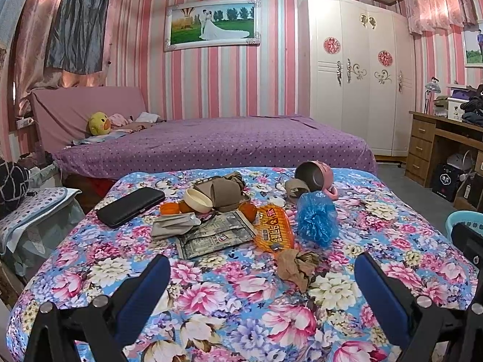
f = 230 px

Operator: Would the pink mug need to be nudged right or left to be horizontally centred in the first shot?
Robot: Left
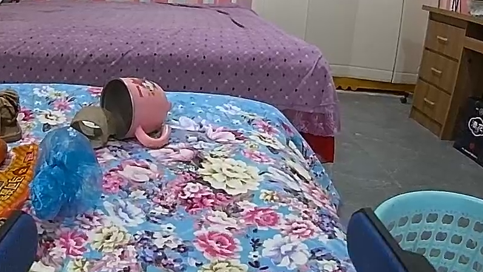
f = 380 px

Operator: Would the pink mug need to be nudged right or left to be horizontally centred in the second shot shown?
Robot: Right
